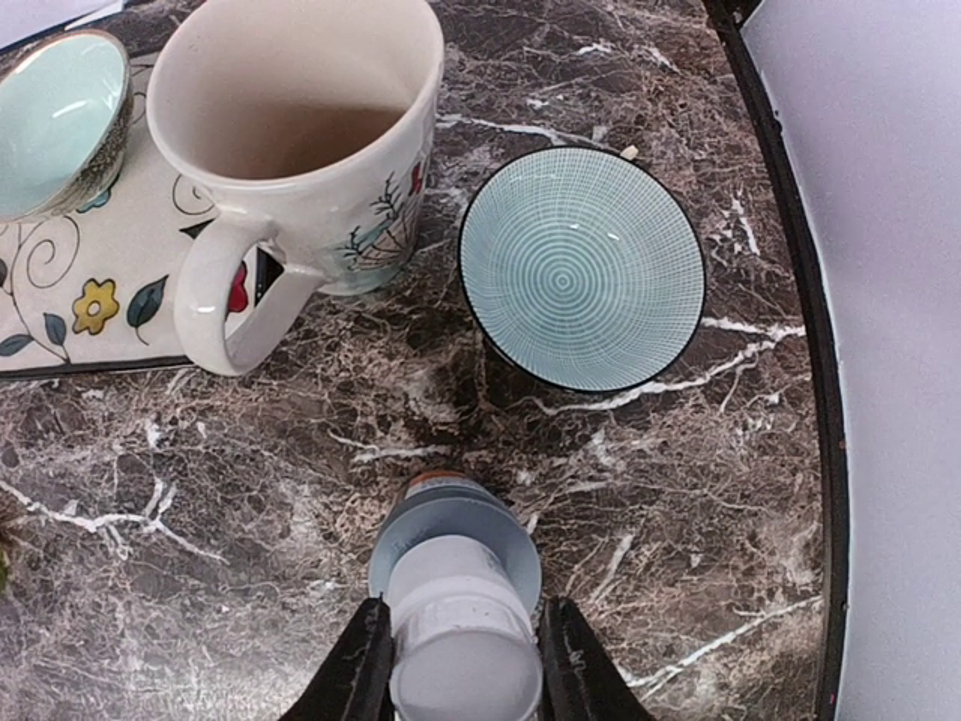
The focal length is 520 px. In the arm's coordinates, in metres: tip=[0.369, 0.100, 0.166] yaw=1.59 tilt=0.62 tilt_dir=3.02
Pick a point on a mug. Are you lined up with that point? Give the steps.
Mug: pixel (292, 105)
Going straight down, the gripper lands at: (468, 622)
Gap right in the picture ~ -0.066 m
Gap up in the picture ~ 0.173 m
Picture right, in the arm's axes = (cos(yaw), sin(yaw)) = (cos(1.59), sin(1.59)) = (-0.019, 1.000)
Picture up, in the arm's axes = (-sin(yaw), cos(yaw)) = (-1.000, -0.019)
Move = gap right * picture right + gap up * picture up = -0.066 * (-0.019, 1.000) + 0.173 * (-1.000, -0.019) = (-0.172, -0.069) m
Target = tip + move = (0.369, 0.100) + (-0.172, -0.069) = (0.197, 0.031) m
Length of the move = sqrt((-0.172)**2 + (-0.069)**2) = 0.185 m
Lined up (within 0.02 m)? 0.185 >= 0.02, so no
